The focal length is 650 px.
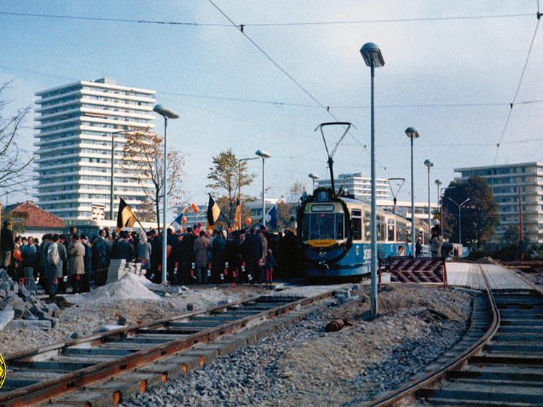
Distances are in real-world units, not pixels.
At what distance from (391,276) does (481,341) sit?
1488 centimetres

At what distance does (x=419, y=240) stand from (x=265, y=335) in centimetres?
3421

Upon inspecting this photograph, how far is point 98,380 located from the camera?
7.83 metres

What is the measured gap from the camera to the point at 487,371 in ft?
28.0

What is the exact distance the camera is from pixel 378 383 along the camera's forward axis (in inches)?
324

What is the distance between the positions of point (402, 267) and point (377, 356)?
34.1 ft

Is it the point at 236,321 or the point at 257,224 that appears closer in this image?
the point at 236,321

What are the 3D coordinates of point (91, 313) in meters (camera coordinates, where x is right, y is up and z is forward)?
(-3.97, -2.43, 14.42)

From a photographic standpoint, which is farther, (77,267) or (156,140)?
(156,140)

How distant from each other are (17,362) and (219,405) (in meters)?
3.29

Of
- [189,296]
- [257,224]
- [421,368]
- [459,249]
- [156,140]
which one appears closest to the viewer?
[421,368]

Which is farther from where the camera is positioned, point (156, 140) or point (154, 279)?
point (156, 140)

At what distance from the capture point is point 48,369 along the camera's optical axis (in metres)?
8.90

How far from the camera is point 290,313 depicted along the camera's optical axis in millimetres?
14902

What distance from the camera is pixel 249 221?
117 feet

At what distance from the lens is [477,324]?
43.1ft

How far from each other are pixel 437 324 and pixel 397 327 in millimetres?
1278

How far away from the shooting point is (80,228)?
52858 millimetres

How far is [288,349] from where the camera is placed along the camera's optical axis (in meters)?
10.2

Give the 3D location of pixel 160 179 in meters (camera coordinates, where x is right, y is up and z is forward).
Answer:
(-8.49, 1.86, 50.03)

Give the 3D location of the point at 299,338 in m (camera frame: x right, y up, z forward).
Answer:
(0.50, -2.40, 11.62)

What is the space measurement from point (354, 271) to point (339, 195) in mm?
2870

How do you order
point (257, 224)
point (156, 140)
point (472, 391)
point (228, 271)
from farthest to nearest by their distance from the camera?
1. point (156, 140)
2. point (257, 224)
3. point (228, 271)
4. point (472, 391)
